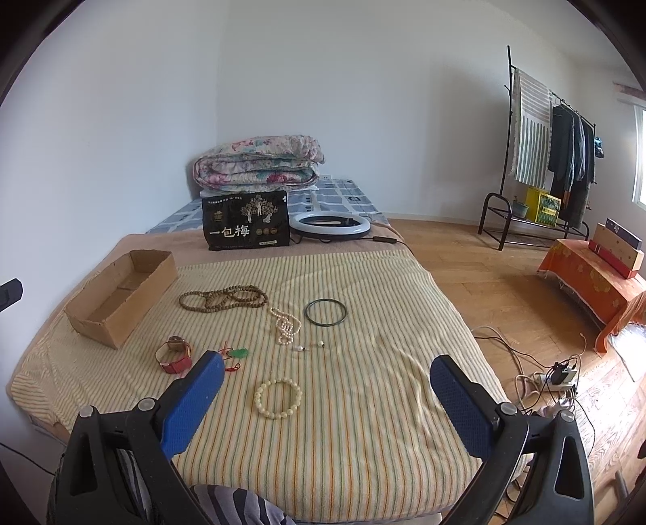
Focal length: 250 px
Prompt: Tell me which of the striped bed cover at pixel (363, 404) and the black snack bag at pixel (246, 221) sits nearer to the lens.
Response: striped bed cover

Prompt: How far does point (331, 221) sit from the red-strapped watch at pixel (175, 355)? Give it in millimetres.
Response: 642

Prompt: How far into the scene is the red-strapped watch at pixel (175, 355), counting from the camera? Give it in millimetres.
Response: 324

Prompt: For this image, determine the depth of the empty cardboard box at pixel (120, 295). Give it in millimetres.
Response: 429

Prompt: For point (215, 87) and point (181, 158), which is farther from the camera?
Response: point (215, 87)

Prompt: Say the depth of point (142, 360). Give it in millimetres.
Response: 304

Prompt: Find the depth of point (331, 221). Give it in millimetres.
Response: 823

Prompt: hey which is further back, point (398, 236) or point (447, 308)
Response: point (398, 236)

